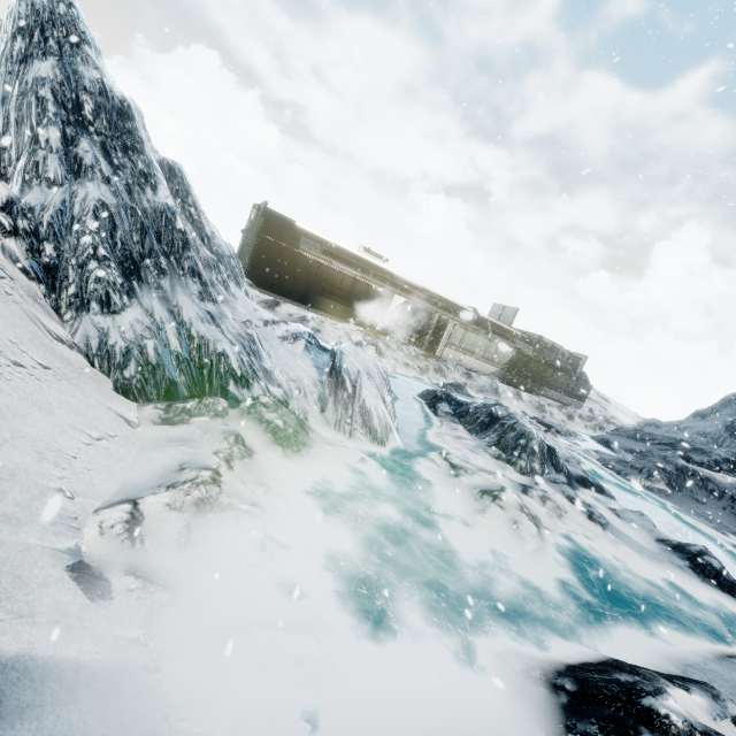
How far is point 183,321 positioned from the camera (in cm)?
562

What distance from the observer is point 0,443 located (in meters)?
2.86

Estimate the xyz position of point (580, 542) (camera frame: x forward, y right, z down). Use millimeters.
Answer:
(6578, 3793, 3114)

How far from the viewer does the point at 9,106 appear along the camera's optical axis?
5.62m

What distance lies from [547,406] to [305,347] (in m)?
23.0

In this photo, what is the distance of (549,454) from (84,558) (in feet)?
33.3

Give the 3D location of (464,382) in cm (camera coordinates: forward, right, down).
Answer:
(2225, 581, 87)

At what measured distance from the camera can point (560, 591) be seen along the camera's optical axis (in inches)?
190

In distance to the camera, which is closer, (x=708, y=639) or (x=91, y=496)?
(x=91, y=496)

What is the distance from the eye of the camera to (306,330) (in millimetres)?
9430

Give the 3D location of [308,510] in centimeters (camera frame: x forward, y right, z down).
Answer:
(434, -70, 167)

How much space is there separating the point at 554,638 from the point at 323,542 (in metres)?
2.71

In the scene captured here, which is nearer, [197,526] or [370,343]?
[197,526]

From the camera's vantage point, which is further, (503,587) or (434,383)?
(434,383)

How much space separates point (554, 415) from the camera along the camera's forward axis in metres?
25.2

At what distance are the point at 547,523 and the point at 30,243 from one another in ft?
29.5

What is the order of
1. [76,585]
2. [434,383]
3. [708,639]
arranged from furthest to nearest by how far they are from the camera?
[434,383], [708,639], [76,585]

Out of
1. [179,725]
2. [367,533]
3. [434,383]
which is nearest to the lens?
[179,725]

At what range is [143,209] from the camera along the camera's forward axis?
599 cm

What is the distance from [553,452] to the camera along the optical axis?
10.0 meters

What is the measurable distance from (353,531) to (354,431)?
2.52 metres

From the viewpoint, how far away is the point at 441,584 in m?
4.17

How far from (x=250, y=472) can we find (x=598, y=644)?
440cm
